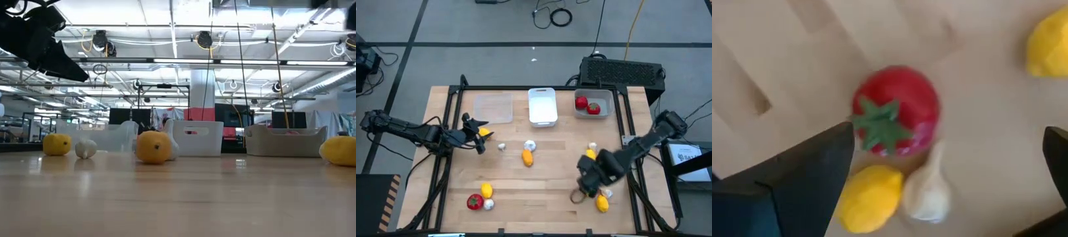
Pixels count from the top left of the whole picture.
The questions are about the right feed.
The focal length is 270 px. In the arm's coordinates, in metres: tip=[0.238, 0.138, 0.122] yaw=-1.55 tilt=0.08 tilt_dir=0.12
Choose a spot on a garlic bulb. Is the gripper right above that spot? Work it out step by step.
Garlic bulb: at (928, 186)
Where the gripper would land: (941, 68)
Offset right in the picture ≈ -0.012 m
Offset up in the picture ≈ -0.095 m
Picture right, in the arm's axes = (cos(yaw), sin(yaw)) = (cos(-1.55), sin(-1.55)) = (0.021, -1.000)
Picture up, in the arm's axes = (-sin(yaw), cos(yaw)) = (1.000, 0.021)
Move = offset right × picture right + offset up × picture up = -0.012 × (0.021, -1.000) + (-0.095) × (1.000, 0.021) = (-0.095, 0.010) m
Target = tip + move = (0.238, 0.138) + (-0.095, 0.010) = (0.143, 0.148) m
Length of the move = √((-0.095)² + 0.010²) = 0.096 m
Lined up (within 0.02 m)? 0.096 ≥ 0.02, so no
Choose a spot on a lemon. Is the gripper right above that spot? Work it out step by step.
Lemon: at (867, 200)
Where the gripper would land: (941, 68)
Offset right in the picture ≈ -0.060 m
Offset up in the picture ≈ -0.100 m
Picture right, in the arm's axes = (cos(yaw), sin(yaw)) = (cos(-1.55), sin(-1.55)) = (0.021, -1.000)
Picture up, in the arm's axes = (-sin(yaw), cos(yaw)) = (1.000, 0.021)
Move = offset right × picture right + offset up × picture up = -0.060 × (0.021, -1.000) + (-0.100) × (1.000, 0.021) = (-0.101, 0.058) m
Target = tip + move = (0.238, 0.138) + (-0.101, 0.058) = (0.137, 0.196) m
Length of the move = √((-0.101)² + 0.058²) = 0.116 m
Lined up (within 0.02 m)? 0.116 ≥ 0.02, so no
